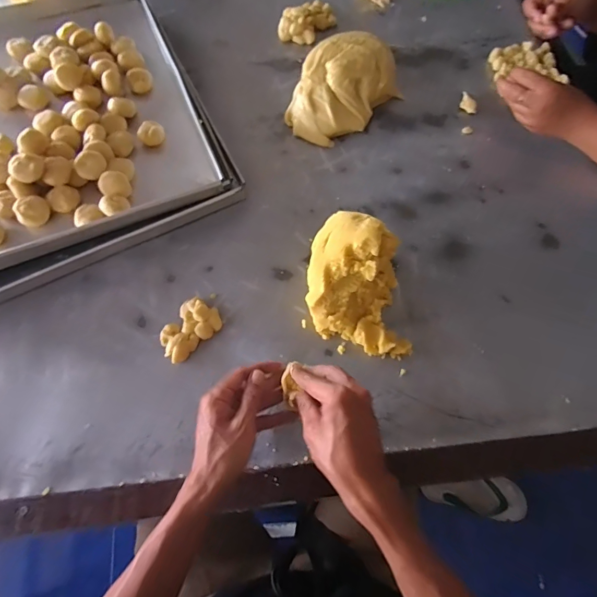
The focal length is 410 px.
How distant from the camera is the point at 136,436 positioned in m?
0.50

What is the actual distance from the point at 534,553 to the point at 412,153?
40.22 inches

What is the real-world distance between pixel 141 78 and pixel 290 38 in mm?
275

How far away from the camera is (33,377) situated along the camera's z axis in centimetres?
54.4

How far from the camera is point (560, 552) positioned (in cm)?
100.1

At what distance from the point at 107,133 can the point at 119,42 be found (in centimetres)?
20.8

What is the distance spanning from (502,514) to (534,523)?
7.9cm

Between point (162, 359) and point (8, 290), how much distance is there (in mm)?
243

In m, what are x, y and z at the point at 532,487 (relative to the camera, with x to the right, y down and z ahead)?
(0.597, 0.482, 1.044)

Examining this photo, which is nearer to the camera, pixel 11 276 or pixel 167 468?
pixel 167 468

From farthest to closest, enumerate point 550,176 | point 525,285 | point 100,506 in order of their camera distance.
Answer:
point 550,176 > point 525,285 > point 100,506

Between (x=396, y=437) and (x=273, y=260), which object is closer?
(x=396, y=437)

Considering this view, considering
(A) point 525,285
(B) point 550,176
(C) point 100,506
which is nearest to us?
(C) point 100,506

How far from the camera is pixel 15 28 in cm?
75.6

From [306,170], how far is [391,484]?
0.46 m

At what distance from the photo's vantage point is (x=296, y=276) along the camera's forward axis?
56.8cm

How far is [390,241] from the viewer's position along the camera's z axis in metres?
0.50

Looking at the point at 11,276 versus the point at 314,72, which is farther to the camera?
the point at 314,72

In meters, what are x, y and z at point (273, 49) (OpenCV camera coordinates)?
(-0.045, -0.456, 0.742)

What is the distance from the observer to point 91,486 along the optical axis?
1.587 ft

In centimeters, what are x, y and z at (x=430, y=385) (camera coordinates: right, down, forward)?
(16.2, 10.6, 50.1)

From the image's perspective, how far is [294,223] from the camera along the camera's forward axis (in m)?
0.60

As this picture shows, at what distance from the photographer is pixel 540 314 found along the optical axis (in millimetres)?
526
